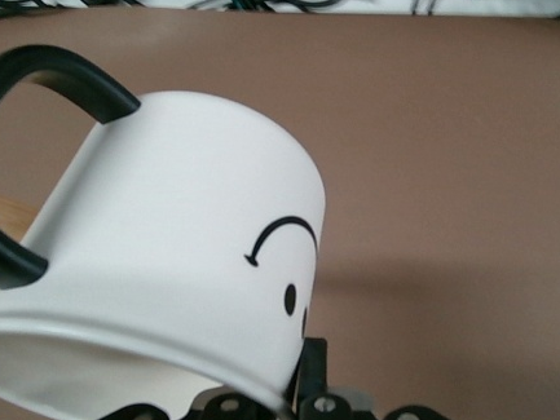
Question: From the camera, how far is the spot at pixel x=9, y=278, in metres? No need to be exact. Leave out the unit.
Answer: 0.12

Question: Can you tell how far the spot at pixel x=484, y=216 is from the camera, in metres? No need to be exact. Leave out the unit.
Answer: 0.41

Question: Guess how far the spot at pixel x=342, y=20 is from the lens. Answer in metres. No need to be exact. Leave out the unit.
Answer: 0.48

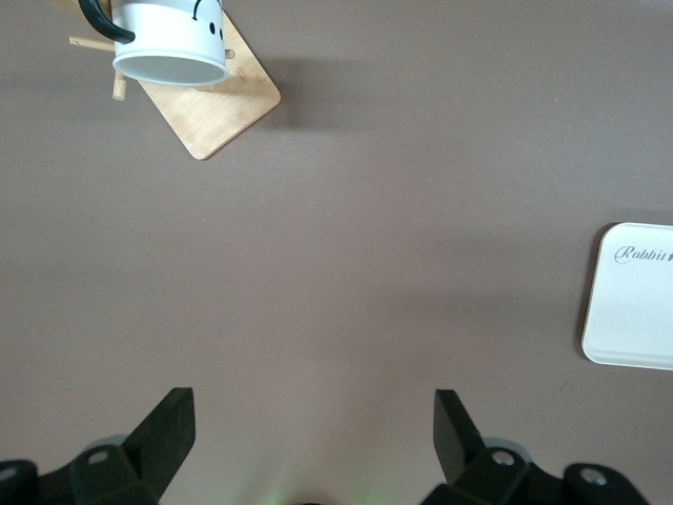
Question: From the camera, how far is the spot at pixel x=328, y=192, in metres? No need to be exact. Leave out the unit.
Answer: 0.62

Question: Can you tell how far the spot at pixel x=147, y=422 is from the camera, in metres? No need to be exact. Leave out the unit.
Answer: 0.12

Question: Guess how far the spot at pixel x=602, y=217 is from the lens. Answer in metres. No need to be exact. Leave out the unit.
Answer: 0.60

